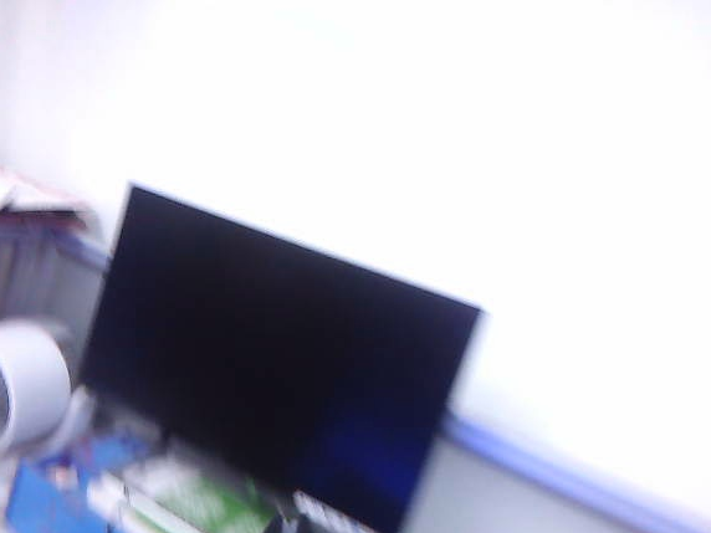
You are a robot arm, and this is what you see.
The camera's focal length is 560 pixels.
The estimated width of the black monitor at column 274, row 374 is 12 inches.
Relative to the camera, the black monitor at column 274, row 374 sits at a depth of 27 inches.
